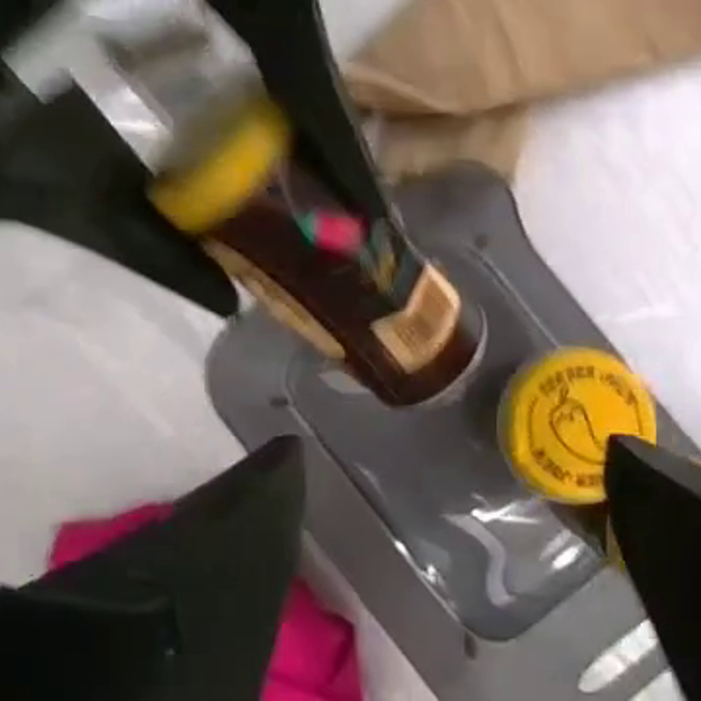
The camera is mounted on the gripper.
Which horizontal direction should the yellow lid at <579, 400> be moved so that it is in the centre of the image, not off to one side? Left.
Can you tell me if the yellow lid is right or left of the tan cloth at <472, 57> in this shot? Right.
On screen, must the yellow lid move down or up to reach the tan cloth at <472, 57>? Up.
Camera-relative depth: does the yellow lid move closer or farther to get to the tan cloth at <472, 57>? Farther.
